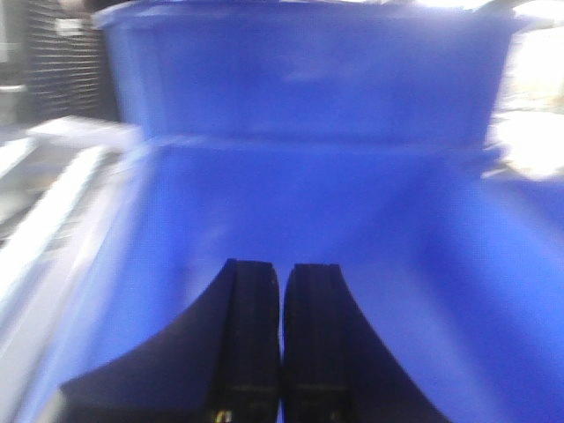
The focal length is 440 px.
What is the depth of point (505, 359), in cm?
38.4
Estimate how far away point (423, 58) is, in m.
0.498
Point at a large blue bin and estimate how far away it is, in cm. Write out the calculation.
Position in the image: (379, 74)
Endpoints: (114, 66), (500, 78)
Size in the image = sqrt((500 - 114)^2 + (78 - 66)^2) = 386 px
Physical size: about 44.7 cm
Depth = focal length * physical size / size in the image = 440 * 44.7 / 386 = 51.0 cm
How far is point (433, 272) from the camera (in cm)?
51.9
